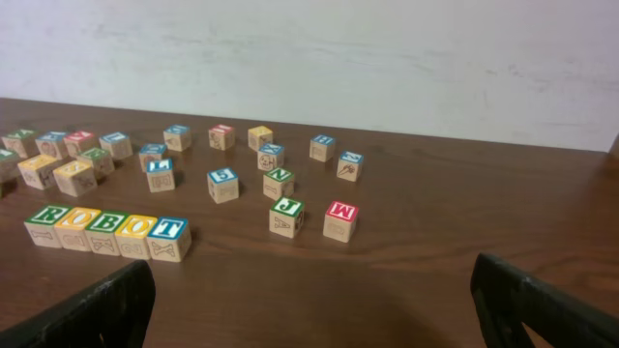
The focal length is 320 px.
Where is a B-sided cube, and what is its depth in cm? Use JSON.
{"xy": [168, 238], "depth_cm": 29.2}
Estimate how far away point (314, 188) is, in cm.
43.5
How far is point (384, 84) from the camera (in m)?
0.581
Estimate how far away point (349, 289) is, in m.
0.295
